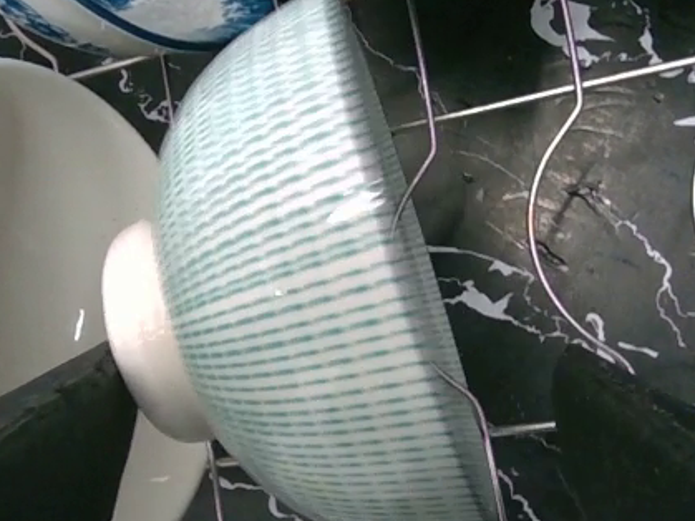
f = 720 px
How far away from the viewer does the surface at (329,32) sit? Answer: 11.3 cm
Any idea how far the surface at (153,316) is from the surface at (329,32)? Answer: 5.5 cm
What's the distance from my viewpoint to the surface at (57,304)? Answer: 19.1 cm
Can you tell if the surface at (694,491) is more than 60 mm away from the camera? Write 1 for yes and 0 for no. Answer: 1
